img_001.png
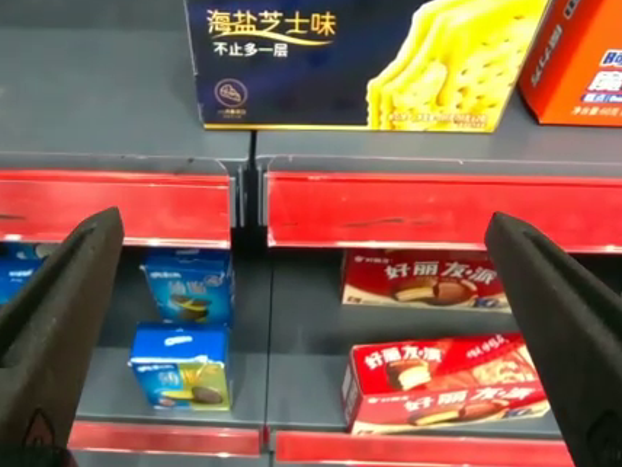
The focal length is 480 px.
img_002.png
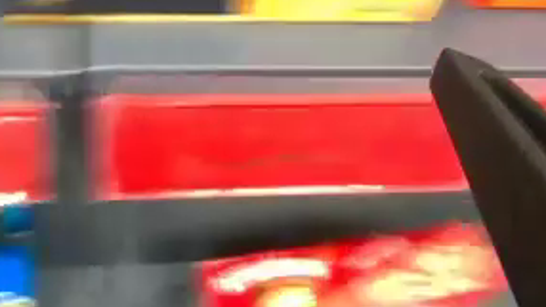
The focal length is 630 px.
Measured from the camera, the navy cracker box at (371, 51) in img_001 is 8.9 inches away.
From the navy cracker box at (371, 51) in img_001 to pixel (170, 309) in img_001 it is 17.2 inches.
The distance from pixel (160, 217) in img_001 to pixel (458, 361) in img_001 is 14.0 inches.
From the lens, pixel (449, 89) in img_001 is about 9.5 inches away.
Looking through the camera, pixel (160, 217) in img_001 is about 9.7 inches away.
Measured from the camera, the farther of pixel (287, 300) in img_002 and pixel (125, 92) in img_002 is pixel (287, 300) in img_002.
